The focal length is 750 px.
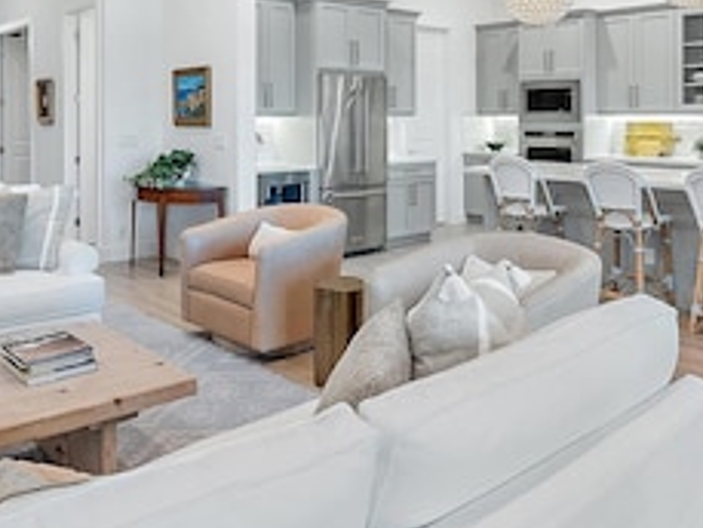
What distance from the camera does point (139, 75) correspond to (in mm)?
6201

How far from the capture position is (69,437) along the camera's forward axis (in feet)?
8.67

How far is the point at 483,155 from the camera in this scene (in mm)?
8514

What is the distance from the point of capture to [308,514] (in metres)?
1.03

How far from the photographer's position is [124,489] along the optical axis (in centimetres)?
95

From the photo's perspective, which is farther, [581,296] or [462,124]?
[462,124]

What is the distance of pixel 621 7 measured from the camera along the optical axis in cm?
743

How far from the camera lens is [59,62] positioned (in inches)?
274

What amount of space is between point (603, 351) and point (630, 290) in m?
3.96

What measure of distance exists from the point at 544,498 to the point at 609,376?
0.35m

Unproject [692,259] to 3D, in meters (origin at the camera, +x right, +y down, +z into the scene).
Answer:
(2.15, -0.10, 5.11)

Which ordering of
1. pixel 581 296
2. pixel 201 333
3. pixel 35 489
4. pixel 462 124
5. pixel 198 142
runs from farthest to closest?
pixel 462 124
pixel 198 142
pixel 201 333
pixel 581 296
pixel 35 489

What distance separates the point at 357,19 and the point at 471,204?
2.80m

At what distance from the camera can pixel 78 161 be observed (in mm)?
6993

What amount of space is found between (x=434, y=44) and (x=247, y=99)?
3518mm

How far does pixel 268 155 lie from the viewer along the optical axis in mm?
7021

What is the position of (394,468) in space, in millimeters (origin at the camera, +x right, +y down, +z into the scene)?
(53, 278, 1169)

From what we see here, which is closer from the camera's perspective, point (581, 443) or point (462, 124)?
point (581, 443)

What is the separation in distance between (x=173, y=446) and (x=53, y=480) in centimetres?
186

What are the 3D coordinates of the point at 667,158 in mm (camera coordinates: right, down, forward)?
(2984, -1099, 7408)

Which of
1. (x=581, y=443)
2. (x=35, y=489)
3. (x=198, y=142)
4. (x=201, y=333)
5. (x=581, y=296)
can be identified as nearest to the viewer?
(x=35, y=489)

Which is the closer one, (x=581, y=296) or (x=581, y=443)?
(x=581, y=443)

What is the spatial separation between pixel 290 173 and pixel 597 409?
5.32 meters
